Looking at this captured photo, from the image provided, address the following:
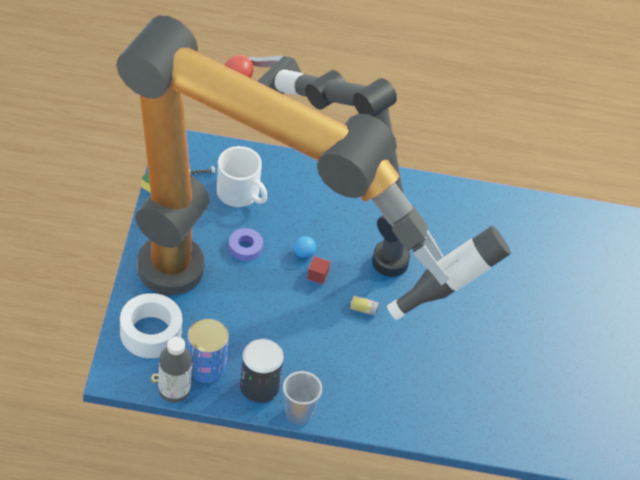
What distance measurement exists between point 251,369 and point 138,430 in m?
1.121

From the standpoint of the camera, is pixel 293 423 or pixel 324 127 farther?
pixel 293 423

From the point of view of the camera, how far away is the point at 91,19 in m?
5.330

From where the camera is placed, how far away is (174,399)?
3.519 m

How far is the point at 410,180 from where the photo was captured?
12.819ft

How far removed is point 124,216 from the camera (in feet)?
16.111

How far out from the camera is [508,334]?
3688 millimetres

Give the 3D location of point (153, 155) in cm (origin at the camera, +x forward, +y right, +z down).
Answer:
(341.2, -29.8, -15.1)

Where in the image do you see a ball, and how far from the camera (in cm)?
(305,247), 373.0 cm

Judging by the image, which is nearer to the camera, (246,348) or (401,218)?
(401,218)

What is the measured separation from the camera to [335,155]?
10.478 feet

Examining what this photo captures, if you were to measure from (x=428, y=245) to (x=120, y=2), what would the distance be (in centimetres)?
229.3

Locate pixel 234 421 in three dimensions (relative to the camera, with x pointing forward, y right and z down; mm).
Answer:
(3518, -158, 335)

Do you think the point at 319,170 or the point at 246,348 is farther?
the point at 246,348

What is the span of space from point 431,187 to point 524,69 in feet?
5.045

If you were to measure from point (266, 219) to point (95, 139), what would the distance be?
1.361m

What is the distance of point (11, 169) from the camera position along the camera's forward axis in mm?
4975

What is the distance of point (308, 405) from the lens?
3456mm
